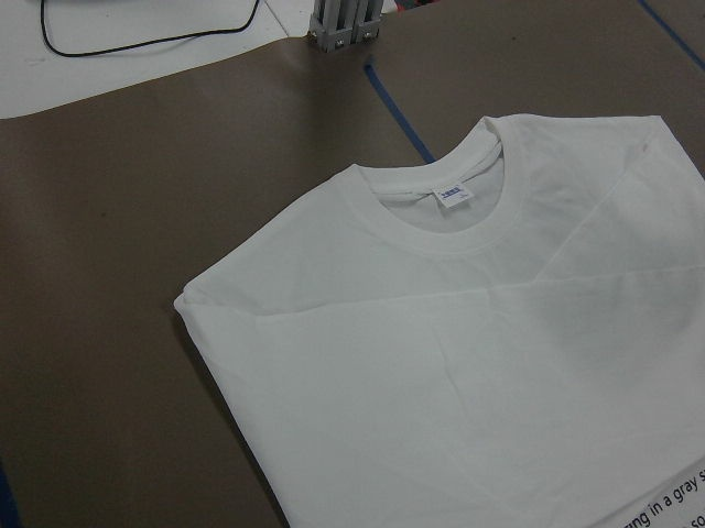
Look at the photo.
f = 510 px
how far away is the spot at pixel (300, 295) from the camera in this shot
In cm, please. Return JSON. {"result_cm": 40.0}
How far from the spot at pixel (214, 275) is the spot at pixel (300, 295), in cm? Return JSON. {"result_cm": 6.8}
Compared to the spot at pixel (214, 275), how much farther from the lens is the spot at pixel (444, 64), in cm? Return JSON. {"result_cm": 14.1}
